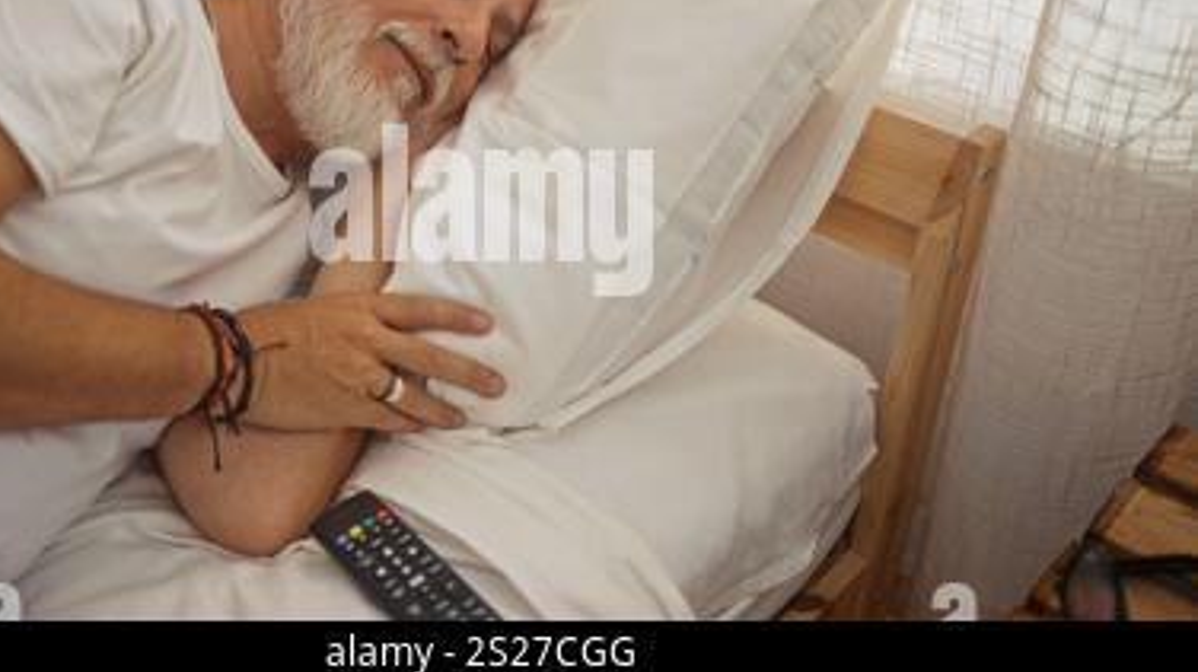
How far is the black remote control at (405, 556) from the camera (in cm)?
94.6
